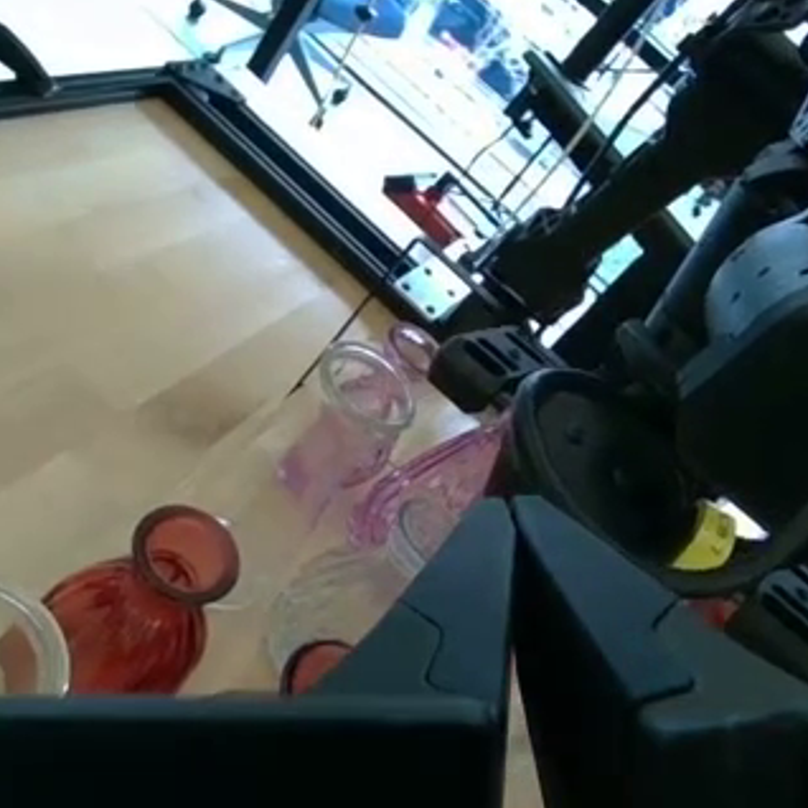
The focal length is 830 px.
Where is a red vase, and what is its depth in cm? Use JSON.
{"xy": [128, 606], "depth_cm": 27.9}
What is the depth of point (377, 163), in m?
2.89
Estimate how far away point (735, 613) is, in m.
0.27
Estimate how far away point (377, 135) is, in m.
3.04
